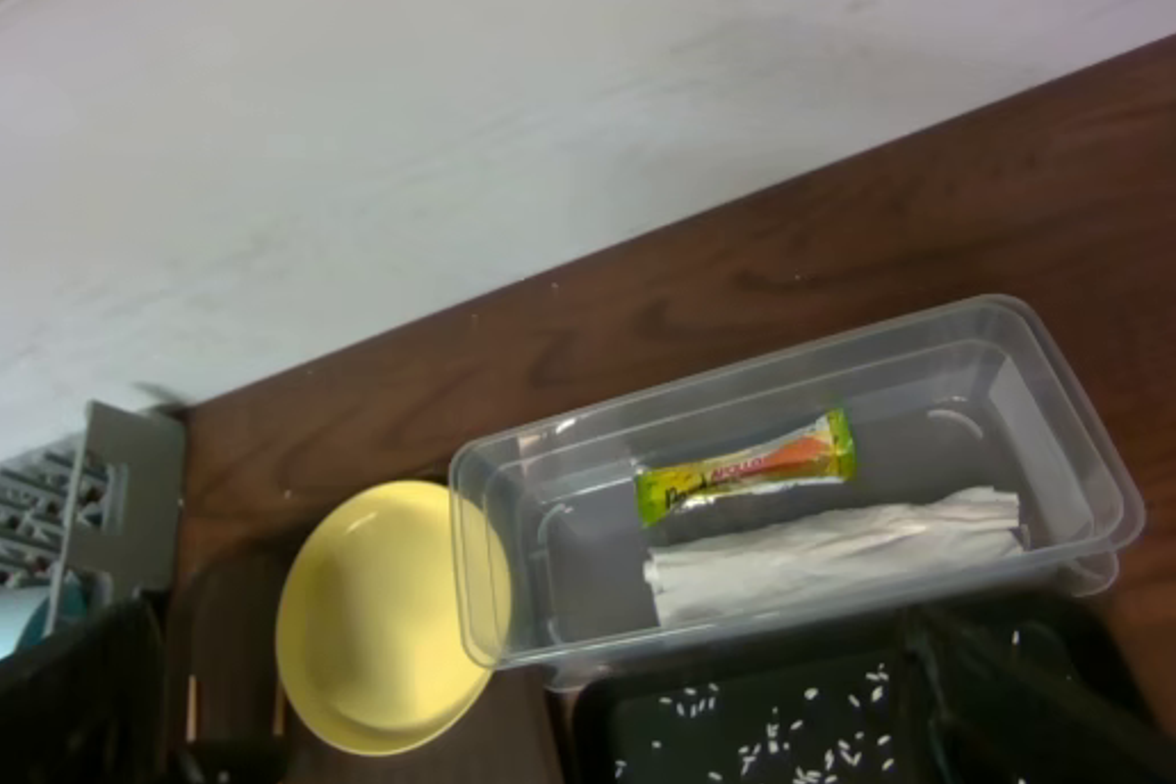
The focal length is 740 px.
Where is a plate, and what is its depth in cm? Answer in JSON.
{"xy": [384, 682], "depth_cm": 51.4}
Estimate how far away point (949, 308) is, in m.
0.386
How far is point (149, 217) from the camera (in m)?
0.514
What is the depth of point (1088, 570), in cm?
37.5
